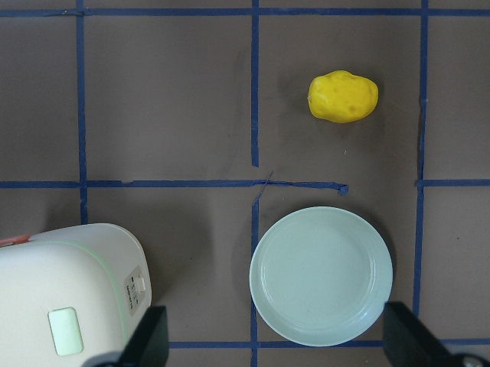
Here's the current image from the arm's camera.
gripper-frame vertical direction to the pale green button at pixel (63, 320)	down
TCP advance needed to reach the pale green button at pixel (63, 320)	0.164m
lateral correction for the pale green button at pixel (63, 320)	left
